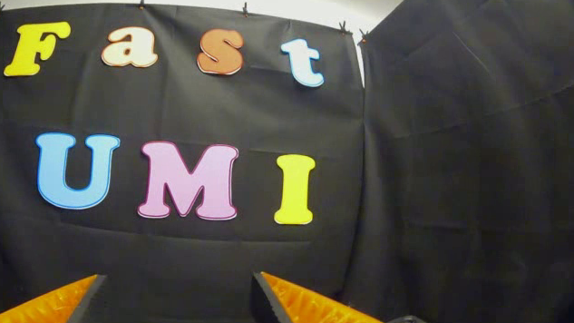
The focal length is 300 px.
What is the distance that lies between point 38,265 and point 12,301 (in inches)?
10.42

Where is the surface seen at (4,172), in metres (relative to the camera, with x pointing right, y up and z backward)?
(-1.016, -0.061, -0.723)

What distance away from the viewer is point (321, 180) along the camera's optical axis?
1.21 metres

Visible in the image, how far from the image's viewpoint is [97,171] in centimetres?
88.3

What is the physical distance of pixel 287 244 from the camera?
43.08 inches

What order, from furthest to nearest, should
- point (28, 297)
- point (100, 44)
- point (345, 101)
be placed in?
point (345, 101) > point (100, 44) > point (28, 297)

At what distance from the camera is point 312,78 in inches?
51.66

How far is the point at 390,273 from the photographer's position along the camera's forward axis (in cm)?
103.4

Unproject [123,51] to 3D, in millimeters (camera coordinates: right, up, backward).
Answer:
(-654, 546, -1032)

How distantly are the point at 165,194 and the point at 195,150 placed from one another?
0.22 m

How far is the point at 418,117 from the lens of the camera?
3.555 ft

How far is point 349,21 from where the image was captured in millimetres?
1577

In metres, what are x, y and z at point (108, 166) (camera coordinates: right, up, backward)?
(-0.619, -0.024, -0.904)

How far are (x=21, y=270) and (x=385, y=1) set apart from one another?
10.152 feet

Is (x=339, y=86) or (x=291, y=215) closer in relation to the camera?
(x=291, y=215)

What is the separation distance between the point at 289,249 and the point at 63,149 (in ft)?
3.13

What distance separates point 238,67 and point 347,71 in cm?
55.7

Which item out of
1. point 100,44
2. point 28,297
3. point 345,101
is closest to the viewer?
point 28,297

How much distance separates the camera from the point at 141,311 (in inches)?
32.76

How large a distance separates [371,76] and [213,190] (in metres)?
0.96

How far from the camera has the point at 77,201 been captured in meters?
0.83

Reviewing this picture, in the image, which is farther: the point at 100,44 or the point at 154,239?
the point at 100,44
